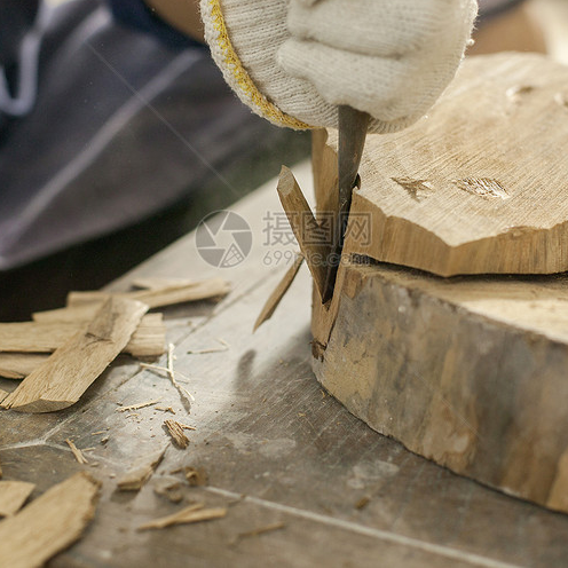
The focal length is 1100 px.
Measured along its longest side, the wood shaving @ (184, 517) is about 39mm.
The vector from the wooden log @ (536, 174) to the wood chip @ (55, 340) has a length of 278mm.
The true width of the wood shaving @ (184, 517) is 7mm.
